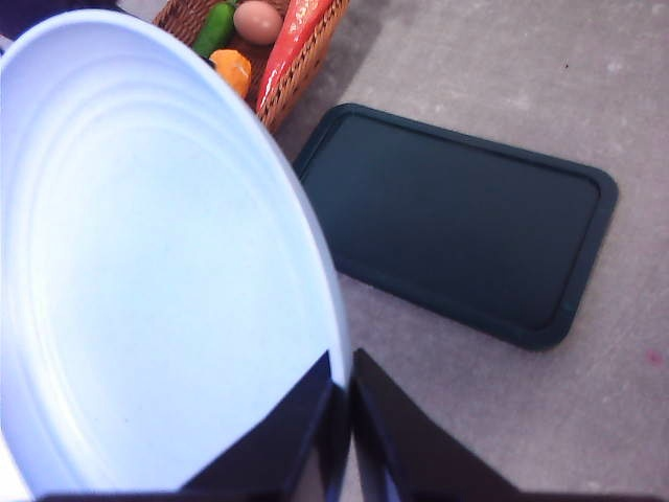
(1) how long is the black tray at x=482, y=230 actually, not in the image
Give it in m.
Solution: 0.268 metres
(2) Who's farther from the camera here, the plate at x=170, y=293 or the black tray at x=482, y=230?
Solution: the black tray
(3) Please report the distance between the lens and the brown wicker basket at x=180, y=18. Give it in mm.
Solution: 507 millimetres
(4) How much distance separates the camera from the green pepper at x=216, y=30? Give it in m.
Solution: 0.507 metres
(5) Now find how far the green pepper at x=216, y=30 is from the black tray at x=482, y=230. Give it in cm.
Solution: 35.3 centimetres
